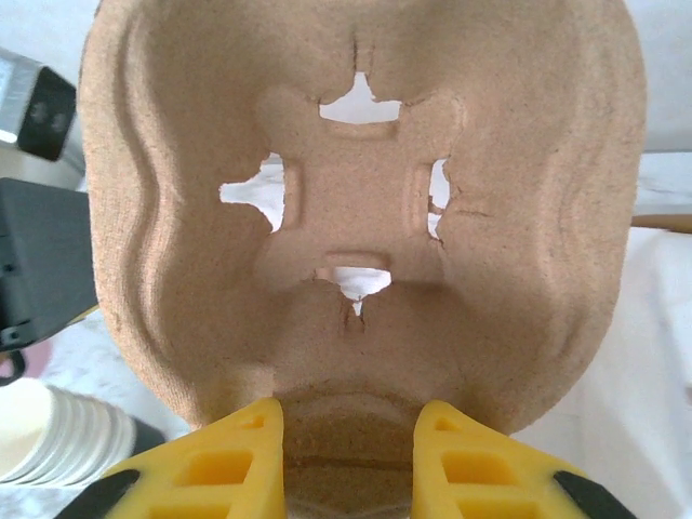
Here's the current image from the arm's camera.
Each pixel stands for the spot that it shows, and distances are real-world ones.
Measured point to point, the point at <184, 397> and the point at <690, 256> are twenty-four inches apart.
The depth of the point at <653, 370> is eighteen inches.
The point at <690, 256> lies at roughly twenty inches from the camera.
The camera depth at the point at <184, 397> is three inches.
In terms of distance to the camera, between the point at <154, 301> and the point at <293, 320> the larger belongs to the point at <293, 320>.
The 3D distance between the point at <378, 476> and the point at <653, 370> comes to nineteen inches.
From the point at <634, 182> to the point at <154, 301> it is four inches.
